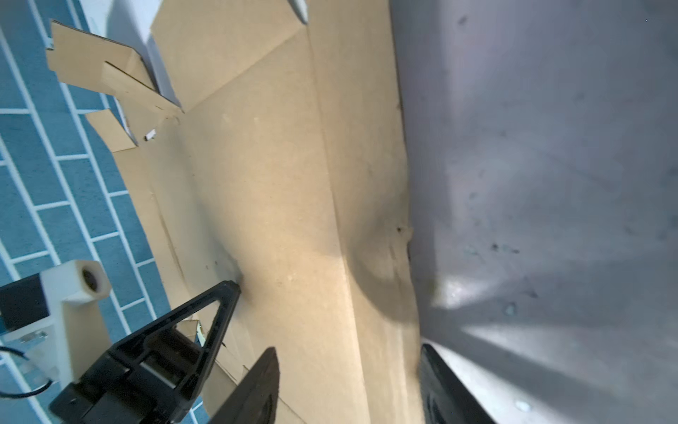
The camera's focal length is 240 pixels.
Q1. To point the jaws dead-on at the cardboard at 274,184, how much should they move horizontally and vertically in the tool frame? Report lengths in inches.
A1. 1.5 in to the left, 1.7 in up

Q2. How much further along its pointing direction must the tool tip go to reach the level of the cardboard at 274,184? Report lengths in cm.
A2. ~6.8 cm

